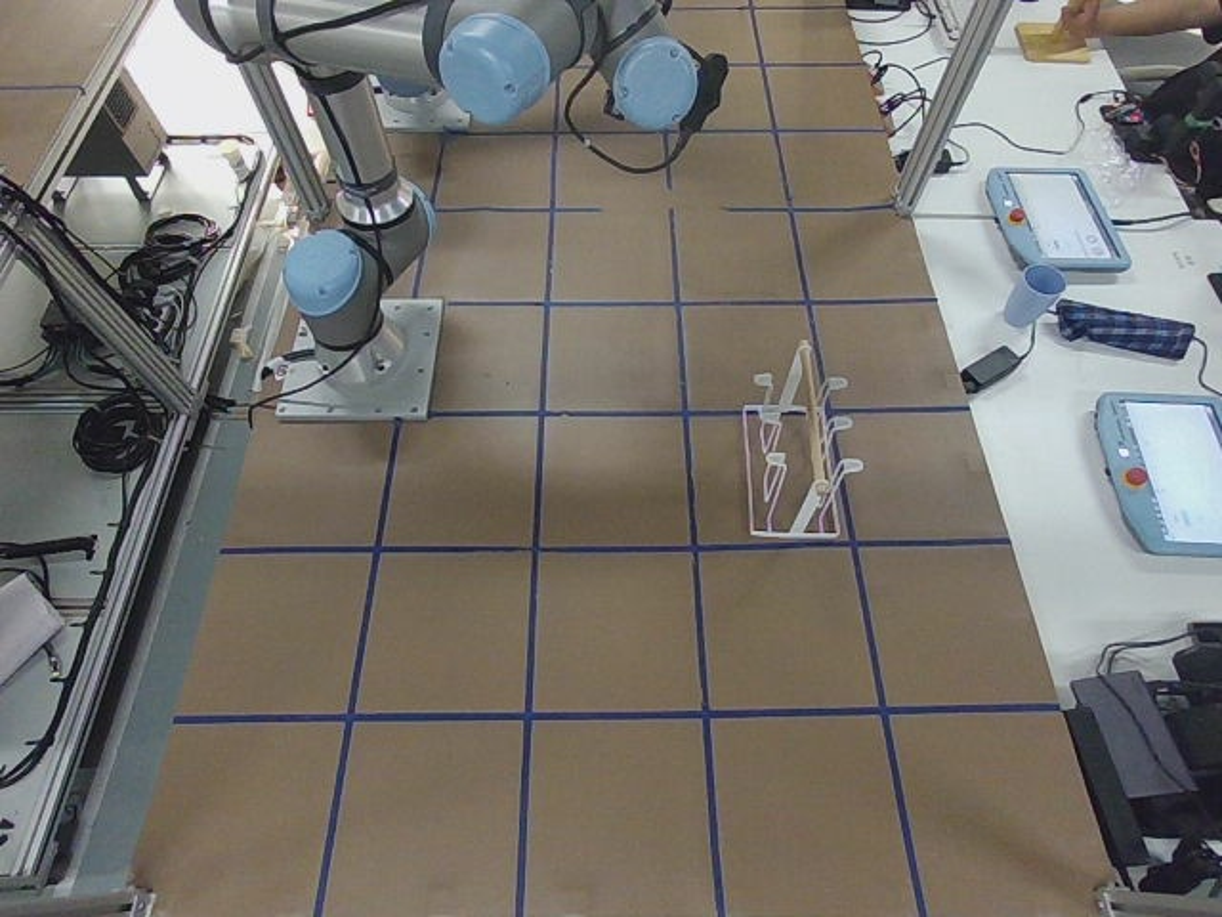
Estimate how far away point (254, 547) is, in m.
1.07
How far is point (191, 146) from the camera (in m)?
2.50
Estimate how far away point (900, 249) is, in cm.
135.7
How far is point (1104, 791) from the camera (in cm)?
88.9
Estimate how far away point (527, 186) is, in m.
1.45
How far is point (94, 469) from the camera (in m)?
1.87
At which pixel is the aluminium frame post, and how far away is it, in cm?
(944, 117), 121.8 cm
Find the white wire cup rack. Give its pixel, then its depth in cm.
(795, 472), 111.8 cm
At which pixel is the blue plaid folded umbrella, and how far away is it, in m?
(1171, 339), 1.304 m
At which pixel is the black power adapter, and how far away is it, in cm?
(999, 362), 129.9 cm
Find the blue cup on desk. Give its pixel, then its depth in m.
(1039, 285), 1.308 m
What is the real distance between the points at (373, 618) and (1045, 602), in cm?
101.8
